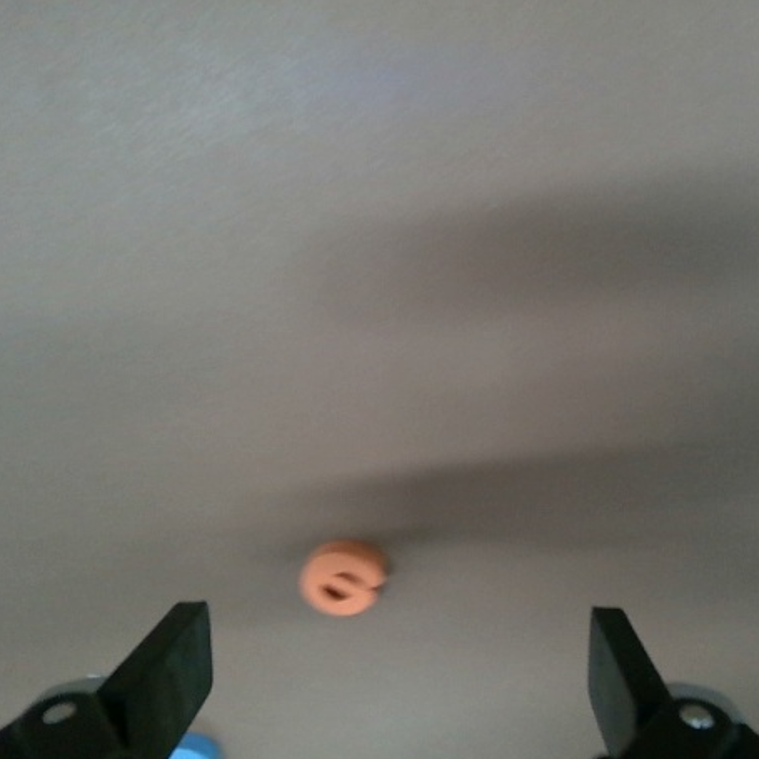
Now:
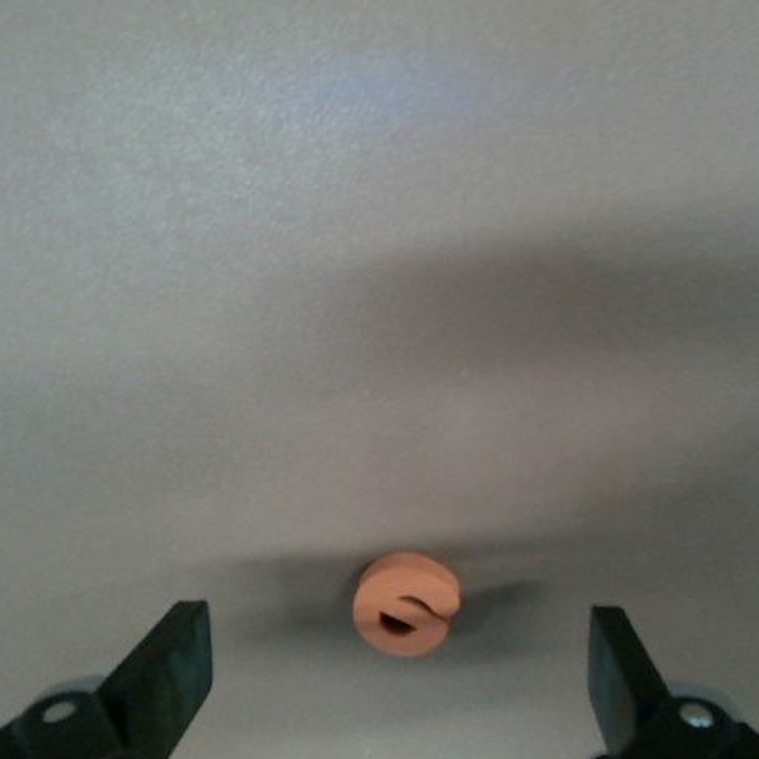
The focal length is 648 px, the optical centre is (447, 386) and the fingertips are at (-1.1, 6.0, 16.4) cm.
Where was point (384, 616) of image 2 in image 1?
[325, 588]
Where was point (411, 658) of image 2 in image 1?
[347, 616]
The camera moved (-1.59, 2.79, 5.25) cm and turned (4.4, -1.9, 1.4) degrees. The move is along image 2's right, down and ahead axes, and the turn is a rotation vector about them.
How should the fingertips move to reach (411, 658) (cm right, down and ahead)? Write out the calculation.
Match in image 1: (347, 616)
Lens distortion: small
Without the rotation = (347, 616) rotated by (-4.4, 1.9, -1.4) degrees = (373, 675)
Parallax in x = 373 - 411 = -38 px
Pixels from centre = 373 - 447 = -74 px
Depth = (focal length * move right - pixels from centre * move ahead) / parallax = (648 * (-1.59) - (-74) * 5.25) / (-38) = (-1030.32 - (-388.5)) / (-38) = -641.82 / (-38) = 16.9 cm
Right of the camera = (x - centre x) * depth / focal length = (411 - 447) * 16.9 / 648 = -0.9 cm
Down from the camera = (y - centre y) * depth / focal length = (658 - 386) * 16.9 / 648 = 7.1 cm
From the fingertips = (right, down, depth) - fingertips = (-0.9, 7.1, 16.9) - (-1.1, 6.0, 16.4) = (0.2, 1.1, 0.5) cm
Between the fingers? maybe
